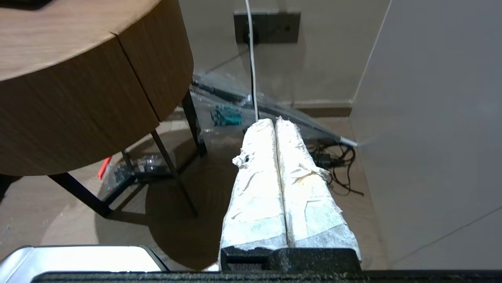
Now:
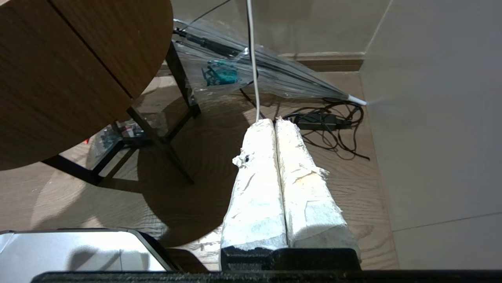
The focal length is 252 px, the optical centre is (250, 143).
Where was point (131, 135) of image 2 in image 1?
[142, 171]
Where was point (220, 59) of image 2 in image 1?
[227, 104]
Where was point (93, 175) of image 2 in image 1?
[103, 207]
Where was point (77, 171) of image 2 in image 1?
[90, 200]
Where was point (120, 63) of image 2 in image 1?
[155, 92]
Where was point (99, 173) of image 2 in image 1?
[109, 206]
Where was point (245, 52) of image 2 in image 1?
[248, 99]
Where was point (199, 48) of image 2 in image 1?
[209, 95]
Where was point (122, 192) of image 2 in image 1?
[129, 224]
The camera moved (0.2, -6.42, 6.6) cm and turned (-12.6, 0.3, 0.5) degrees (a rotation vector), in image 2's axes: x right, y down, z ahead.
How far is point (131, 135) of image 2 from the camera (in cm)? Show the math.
In image 1: (142, 171)
Lens distortion: small
Without the rotation = (142, 171) rotated by (12.6, -0.3, -0.5) degrees = (140, 116)
Disparity in y = 116 - 135 = -19 px
Pixels from centre = 116 - 143 = -27 px
Depth = (focal length * move down - pixels from centre * move ahead) / disparity = (252 * (-6.42) - (-27) * 6.6) / (-19) = (-1617.84 - (-178.2)) / (-19) = -1439.64 / (-19) = 75.8 cm
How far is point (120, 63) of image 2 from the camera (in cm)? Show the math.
In image 1: (155, 92)
Lens distortion: small
Without the rotation = (155, 92) rotated by (12.6, -0.3, -0.5) degrees = (146, 31)
Disparity in y = 31 - 63 = -32 px
Pixels from centre = 31 - 143 = -112 px
Depth = (focal length * move down - pixels from centre * move ahead) / disparity = (252 * (-6.42) - (-112) * 6.6) / (-32) = (-1617.84 - (-739.2)) / (-32) = -878.64 / (-32) = 27.5 cm
